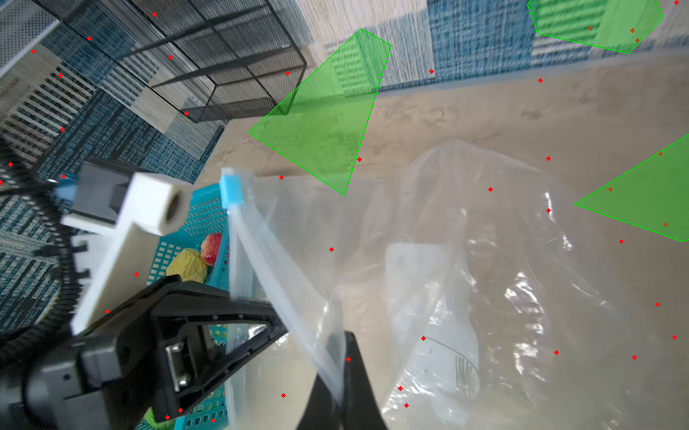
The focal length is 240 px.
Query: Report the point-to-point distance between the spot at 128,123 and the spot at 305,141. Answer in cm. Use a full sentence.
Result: Between the spot at 128,123 and the spot at 305,141, the distance is 45.0 centimeters.
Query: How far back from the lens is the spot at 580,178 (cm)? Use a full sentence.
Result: The distance from the camera to the spot at 580,178 is 27.7 centimeters.
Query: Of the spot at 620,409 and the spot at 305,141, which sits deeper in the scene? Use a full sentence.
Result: Seen from the camera, of the spot at 620,409 and the spot at 305,141 the further one is the spot at 305,141.
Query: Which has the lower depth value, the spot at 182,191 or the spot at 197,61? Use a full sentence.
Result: Out of the spot at 182,191 and the spot at 197,61, closest to the camera is the spot at 182,191.
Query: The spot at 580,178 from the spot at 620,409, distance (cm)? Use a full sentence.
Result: The direct distance between the spot at 580,178 and the spot at 620,409 works out to 20.8 centimeters.
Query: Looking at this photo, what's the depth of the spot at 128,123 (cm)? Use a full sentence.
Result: The distance between the lens and the spot at 128,123 is 59.1 centimeters.
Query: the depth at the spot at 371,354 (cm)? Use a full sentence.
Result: The camera depth at the spot at 371,354 is 27.8 centimeters.
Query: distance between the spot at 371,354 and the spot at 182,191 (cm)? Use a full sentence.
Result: As the crow flies, the spot at 371,354 to the spot at 182,191 is 24.8 centimeters.
